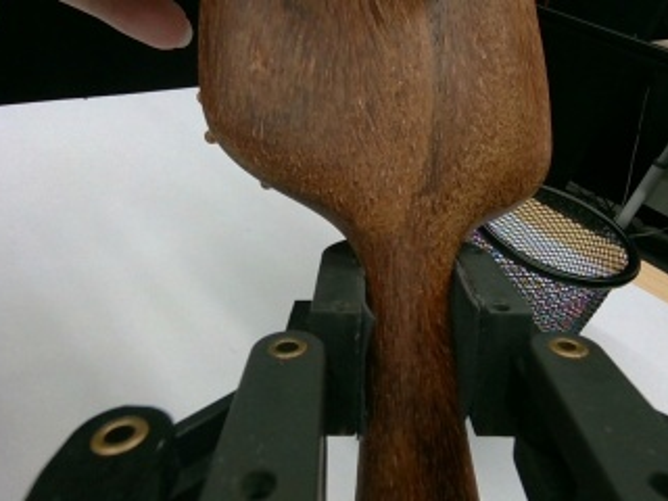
Tell me how far into the scene the point at [358, 203] sits, measured from the camera. [centimetres] Digits only.
7.1
What depth would a depth sensor at the camera report for the point at [76, 309] in centimetres? Digits only.
25.5
For this image, determine the depth of the point at [40, 403]. [centimetres] Digits only.
21.2
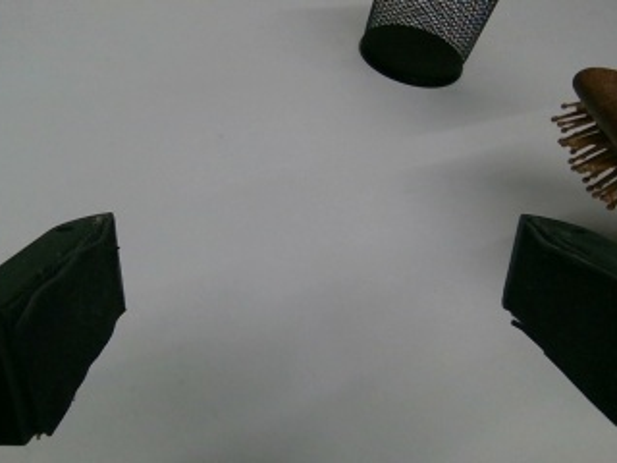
Tell me how far into the scene the point at [544, 205] sits, measured from the camera. [centimetres] Digits only.
25.8
What depth would a depth sensor at the camera report for the point at [346, 70] in centimetres? Digits only.
31.3
For this image, determine the depth of the point at [95, 388]. [centimetres] Digits only.
14.8
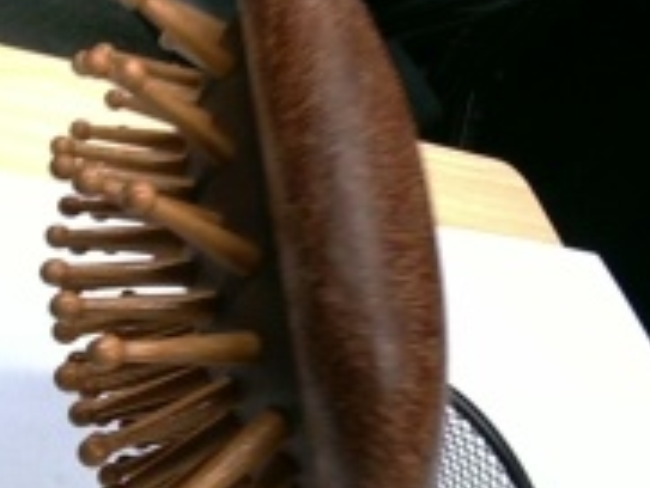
Tell me how far into the scene the point at [572, 134] sits, measured from the camera. [centimetres] Digits only.
132.5
What depth would a depth sensor at the camera report for the point at [536, 123] in centimetres? Digits only.
137.9
For this image, determine the depth of the point at [325, 163]. [centimetres] Digits only.
6.5
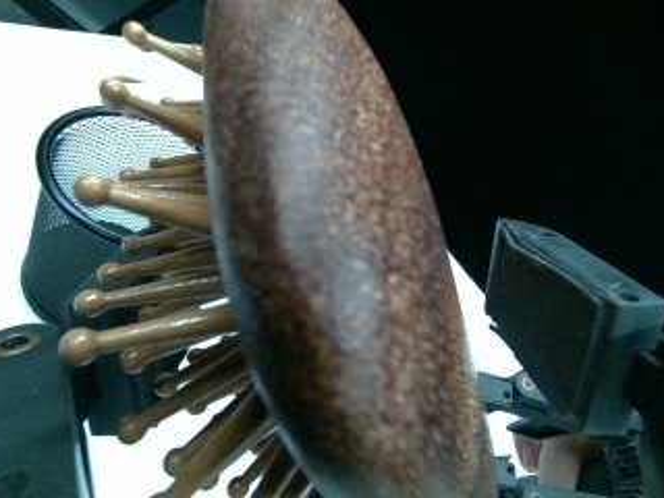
Tell me how far into the scene the point at [573, 81] sits, measured from the camera. [centimetres] Digits only.
89.1
What depth would a depth sensor at the camera report for the point at [46, 239] in centimetres? Digits only.
20.8
For this image, determine the depth of the point at [619, 152]. [centimetres] Digits only.
87.6
